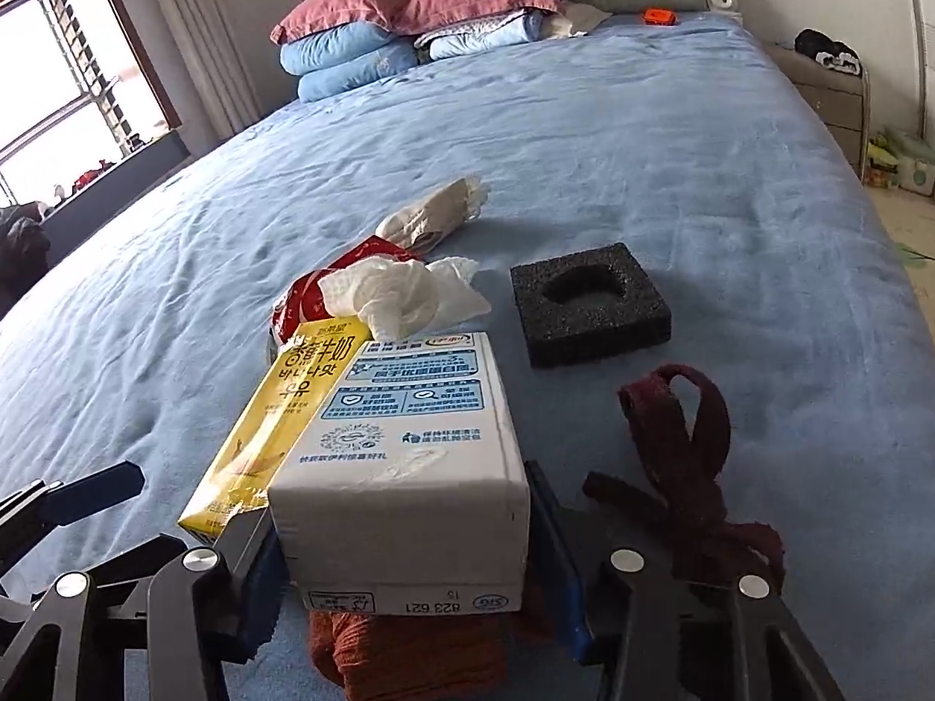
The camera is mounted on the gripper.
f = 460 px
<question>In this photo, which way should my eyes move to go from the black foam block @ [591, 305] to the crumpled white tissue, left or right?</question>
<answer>Left</answer>
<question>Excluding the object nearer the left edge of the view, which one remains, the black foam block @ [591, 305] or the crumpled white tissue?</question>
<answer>The black foam block</answer>
